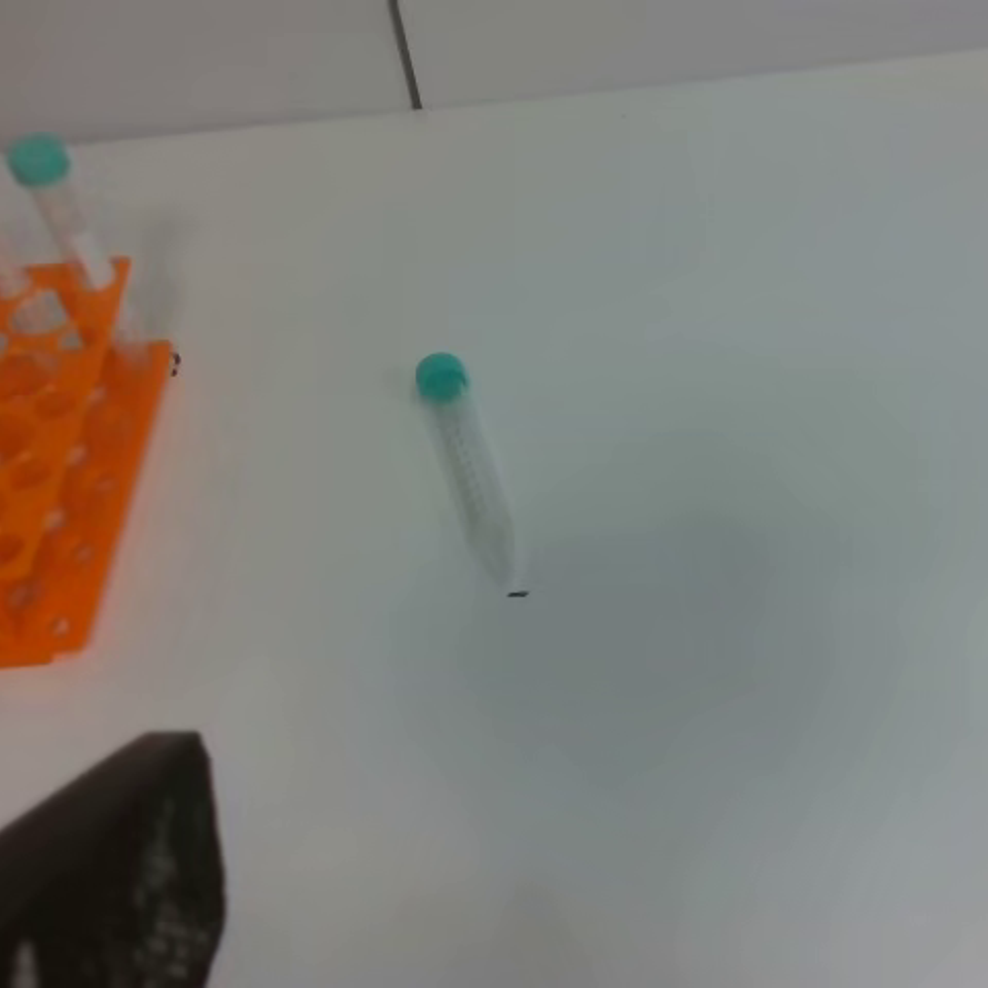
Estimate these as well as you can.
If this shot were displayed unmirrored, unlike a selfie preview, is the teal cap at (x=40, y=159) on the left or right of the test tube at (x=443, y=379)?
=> Left
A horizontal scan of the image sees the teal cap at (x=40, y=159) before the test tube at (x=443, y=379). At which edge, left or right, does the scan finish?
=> Right
